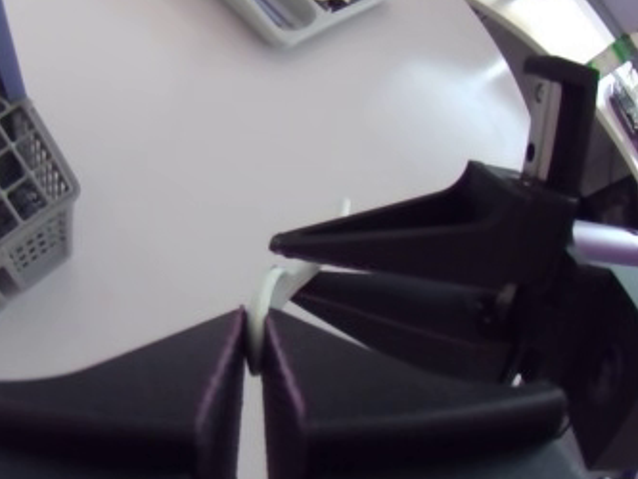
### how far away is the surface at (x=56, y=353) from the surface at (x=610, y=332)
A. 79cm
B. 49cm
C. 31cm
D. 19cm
C

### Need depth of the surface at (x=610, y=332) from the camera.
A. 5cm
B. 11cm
B

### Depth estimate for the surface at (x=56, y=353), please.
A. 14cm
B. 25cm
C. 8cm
B

